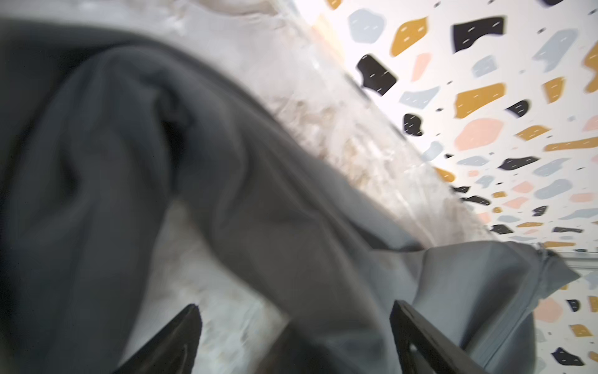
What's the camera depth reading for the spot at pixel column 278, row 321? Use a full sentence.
In this image, the depth of the spot at pixel column 278, row 321 is roughly 0.140 metres.
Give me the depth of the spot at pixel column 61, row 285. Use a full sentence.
The spot at pixel column 61, row 285 appears at a camera distance of 0.087 metres.
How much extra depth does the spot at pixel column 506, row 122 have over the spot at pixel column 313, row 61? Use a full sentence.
Depth-wise, the spot at pixel column 506, row 122 exceeds the spot at pixel column 313, row 61 by 0.079 metres.
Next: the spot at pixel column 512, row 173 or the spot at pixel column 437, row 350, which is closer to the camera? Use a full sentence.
Of the spot at pixel column 512, row 173 and the spot at pixel column 437, row 350, the shallower in depth is the spot at pixel column 437, row 350.
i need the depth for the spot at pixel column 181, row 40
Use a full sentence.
The distance between the lens and the spot at pixel column 181, row 40 is 0.138 metres.
